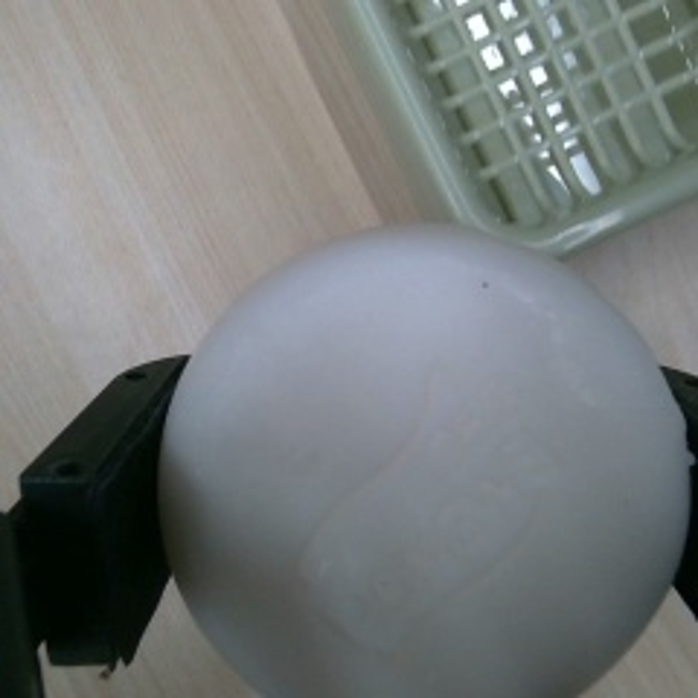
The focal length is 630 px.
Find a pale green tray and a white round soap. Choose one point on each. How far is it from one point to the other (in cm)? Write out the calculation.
Pale green tray: pixel (577, 109), depth ≈ 16.0 cm
White round soap: pixel (426, 463), depth ≈ 6.7 cm
Difference in the image plane ≈ 9.0 cm
Depth difference = 16.0 − 6.7 = 9.3 cm
Distance = √(difference in the image plane² + depth difference²) = √(9.0² + 9.3²) = 12.9 cm
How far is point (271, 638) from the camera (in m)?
0.072
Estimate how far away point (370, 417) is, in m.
0.068
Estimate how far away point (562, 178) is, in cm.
16.0
